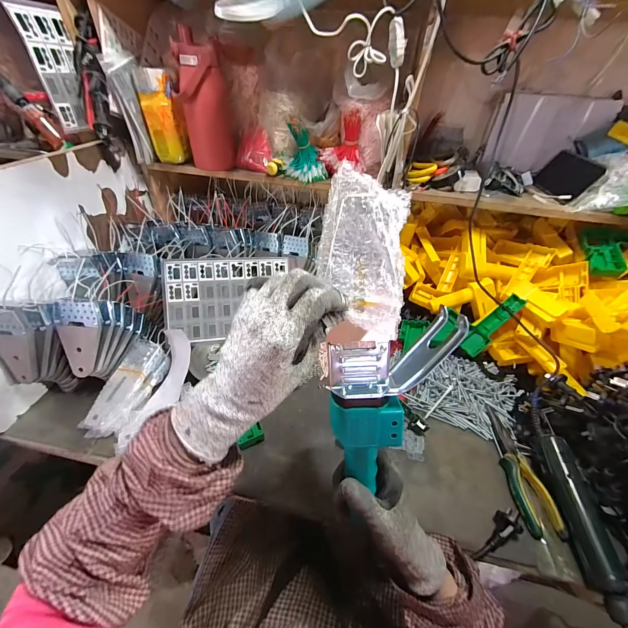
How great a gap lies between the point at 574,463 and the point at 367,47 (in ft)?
2.368

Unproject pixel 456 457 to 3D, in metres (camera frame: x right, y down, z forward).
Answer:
(0.242, 0.244, 0.485)

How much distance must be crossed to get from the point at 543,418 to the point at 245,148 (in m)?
0.811

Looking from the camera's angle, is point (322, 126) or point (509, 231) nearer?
point (322, 126)

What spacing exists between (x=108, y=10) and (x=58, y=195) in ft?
1.164

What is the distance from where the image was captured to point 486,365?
588mm

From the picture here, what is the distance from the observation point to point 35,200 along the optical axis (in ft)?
1.578

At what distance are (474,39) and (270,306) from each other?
787 millimetres

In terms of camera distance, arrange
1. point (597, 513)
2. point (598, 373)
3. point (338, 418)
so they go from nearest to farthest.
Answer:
point (338, 418)
point (597, 513)
point (598, 373)

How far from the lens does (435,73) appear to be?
646 millimetres

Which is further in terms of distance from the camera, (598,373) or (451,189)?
(451,189)

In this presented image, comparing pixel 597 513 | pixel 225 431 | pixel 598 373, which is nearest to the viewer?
pixel 225 431

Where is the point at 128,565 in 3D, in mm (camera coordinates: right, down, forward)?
(-156, 212, 241)

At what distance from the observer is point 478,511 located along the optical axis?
0.429m

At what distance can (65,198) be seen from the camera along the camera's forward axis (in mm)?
531

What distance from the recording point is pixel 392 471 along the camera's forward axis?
317 millimetres

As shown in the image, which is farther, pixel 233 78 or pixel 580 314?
pixel 233 78

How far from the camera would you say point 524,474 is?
0.461m

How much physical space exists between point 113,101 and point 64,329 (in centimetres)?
45.3

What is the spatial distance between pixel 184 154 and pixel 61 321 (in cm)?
43.9

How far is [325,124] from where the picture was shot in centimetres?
60.8

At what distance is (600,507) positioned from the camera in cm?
40.9

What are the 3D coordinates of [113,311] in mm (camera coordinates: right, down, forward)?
(-363, -4, 517)
